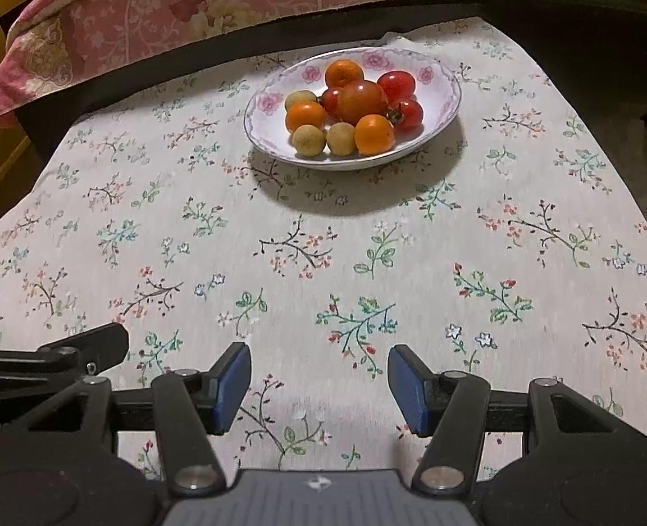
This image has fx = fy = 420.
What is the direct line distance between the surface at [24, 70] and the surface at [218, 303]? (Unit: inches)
Somewhere around 18.9 inches.
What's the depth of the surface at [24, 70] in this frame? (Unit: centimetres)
Roughly 42.6 centimetres from the viewpoint.
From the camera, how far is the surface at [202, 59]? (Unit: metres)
Estimated at 0.458 metres.
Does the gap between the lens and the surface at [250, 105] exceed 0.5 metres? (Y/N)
N
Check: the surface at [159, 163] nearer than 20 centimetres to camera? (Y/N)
N
